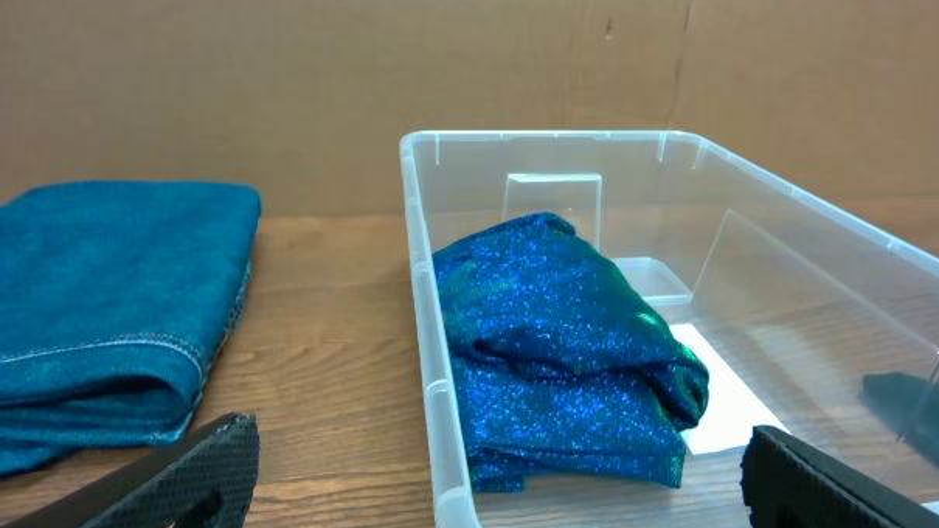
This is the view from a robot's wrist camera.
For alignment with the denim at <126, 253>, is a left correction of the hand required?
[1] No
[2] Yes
2
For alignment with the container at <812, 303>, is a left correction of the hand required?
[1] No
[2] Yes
1
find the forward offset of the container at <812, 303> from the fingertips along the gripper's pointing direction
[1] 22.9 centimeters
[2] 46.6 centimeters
1
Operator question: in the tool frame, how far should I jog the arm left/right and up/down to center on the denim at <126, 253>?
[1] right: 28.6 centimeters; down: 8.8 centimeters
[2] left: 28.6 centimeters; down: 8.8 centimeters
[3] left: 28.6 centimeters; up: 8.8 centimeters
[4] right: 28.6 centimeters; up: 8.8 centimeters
2
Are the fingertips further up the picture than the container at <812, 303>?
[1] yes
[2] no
2
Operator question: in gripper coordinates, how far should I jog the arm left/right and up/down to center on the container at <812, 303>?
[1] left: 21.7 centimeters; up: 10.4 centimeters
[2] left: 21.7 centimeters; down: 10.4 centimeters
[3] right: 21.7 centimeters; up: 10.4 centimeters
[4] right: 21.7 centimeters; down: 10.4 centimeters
4
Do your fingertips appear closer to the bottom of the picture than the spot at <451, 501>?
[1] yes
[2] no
2
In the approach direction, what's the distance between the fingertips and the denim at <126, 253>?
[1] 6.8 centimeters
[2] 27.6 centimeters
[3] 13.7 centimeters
2
